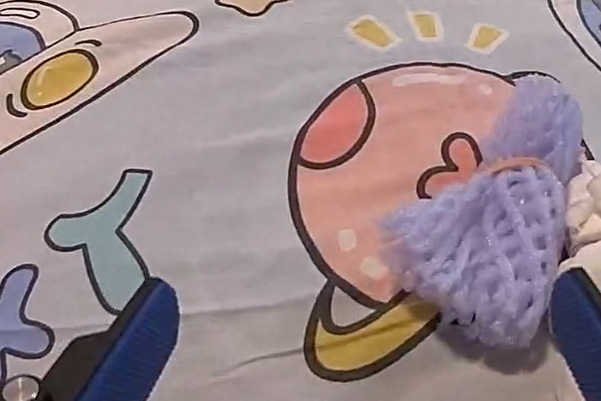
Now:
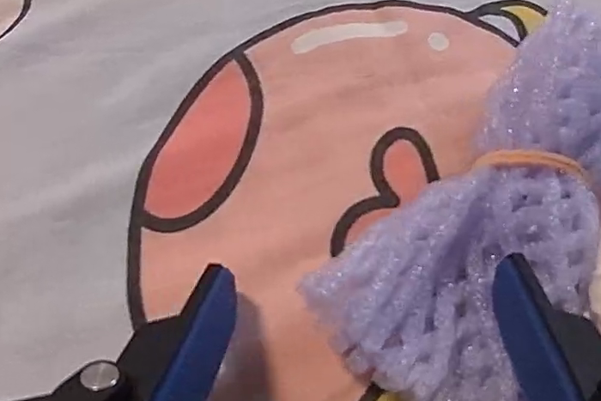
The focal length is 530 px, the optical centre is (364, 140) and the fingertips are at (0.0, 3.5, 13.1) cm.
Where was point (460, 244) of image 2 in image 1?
[477, 208]
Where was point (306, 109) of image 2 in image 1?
[402, 116]
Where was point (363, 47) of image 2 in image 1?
[436, 87]
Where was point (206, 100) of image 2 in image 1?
[338, 103]
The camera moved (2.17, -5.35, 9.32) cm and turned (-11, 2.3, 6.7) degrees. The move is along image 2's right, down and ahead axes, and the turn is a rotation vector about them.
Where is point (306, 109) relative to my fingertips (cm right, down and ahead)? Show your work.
Match in image 1: (402, 116)
Lens distortion: small
Corrected for the turn = (402, 116) rotated by (11, -2.3, -6.7) degrees = (372, 9)
Parallax in y = 9 − 109 = -100 px
Pixels from centre = 9 − 140 = -131 px
Depth = (focal length × move down − pixels from centre × move ahead) ÷ parallax = (530 × (-5.35) − (-131) × 9.32) ÷ (-100) = (-2835.5 − (-1220.92)) ÷ (-100) = -1614.58 ÷ (-100) = 16.1 cm
Right of the camera = (x − centre x) × depth ÷ focal length = (306 − 364) × 16.1 ÷ 530 = -1.8 cm
Down from the camera = (y − centre y) × depth ÷ focal length = (109 − 140) × 16.1 ÷ 530 = -0.9 cm
Offset = (right, down, depth) − fingertips = (-1.8, -0.9, 16.1) − (0.0, 3.5, 13.1) = (-1.8, -4.4, 3.0) cm
If I closed now, would that point be between the fingertips? no
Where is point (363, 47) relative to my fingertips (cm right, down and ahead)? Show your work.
Match in image 1: (436, 87)
Lens distortion: small
Corrected for the turn = (436, 87) rotated by (11, -2.3, -6.7) degrees = (404, -26)
Parallax in y = -26 − 47 = -73 px
Pixels from centre = -26 − 140 = -166 px
Depth = (focal length × move down − pixels from centre × move ahead) ÷ parallax = (530 × (-5.35) − (-166) × 9.32) ÷ (-73) = (-2835.5 − (-1547.12)) ÷ (-73) = -1288.38 ÷ (-73) = 17.6 cm
Right of the camera = (x − centre x) × depth ÷ focal length = (363 − 364) × 17.6 ÷ 530 = 0.0 cm
Down from the camera = (y − centre y) × depth ÷ focal length = (47 − 140) × 17.6 ÷ 530 = -3.1 cm
Offset = (right, down, depth) − fingertips = (0.0, -3.1, 17.6) − (0.0, 3.5, 13.1) = (0.0, -6.6, 4.5) cm
If I closed now, would that point be between the fingertips? no
